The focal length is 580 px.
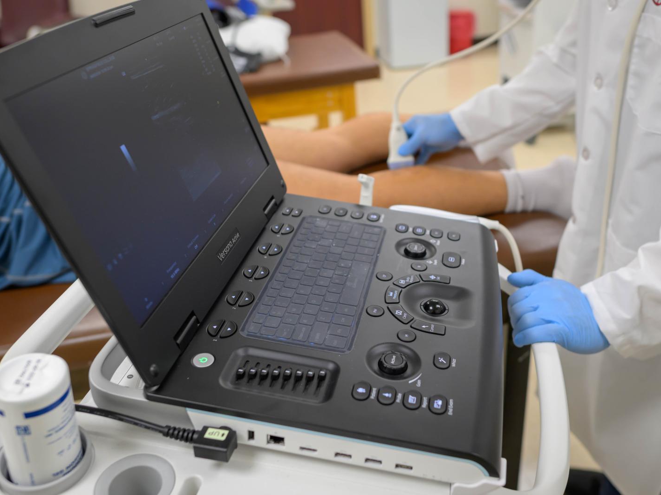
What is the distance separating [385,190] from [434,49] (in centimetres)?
345

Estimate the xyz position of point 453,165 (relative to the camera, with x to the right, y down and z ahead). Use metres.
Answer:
(0.29, -0.20, 1.35)

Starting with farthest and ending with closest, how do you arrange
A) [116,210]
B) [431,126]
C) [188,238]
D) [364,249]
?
[431,126], [364,249], [188,238], [116,210]

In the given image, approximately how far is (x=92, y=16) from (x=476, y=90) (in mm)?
3407

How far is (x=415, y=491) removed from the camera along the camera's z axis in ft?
1.49

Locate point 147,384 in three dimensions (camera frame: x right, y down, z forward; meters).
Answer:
(-0.15, 0.11, 0.47)

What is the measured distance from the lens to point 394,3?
4.03 metres

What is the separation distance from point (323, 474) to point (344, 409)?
0.06m

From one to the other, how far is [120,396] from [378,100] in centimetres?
336

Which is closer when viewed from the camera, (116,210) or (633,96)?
(116,210)

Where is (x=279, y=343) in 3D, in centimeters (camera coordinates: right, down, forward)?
(-5, 9, 52)

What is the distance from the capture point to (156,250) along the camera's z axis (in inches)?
20.4

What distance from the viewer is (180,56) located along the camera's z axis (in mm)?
615

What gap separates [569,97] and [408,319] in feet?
2.62

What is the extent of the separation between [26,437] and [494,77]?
13.0 ft

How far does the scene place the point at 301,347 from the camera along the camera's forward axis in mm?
520

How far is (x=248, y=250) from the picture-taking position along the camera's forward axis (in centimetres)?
66

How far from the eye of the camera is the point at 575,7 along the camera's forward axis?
103cm

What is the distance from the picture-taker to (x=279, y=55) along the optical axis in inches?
90.4

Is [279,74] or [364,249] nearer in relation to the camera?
[364,249]

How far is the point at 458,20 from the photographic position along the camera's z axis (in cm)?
435

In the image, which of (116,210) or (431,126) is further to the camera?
(431,126)

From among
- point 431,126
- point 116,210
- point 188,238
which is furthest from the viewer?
point 431,126
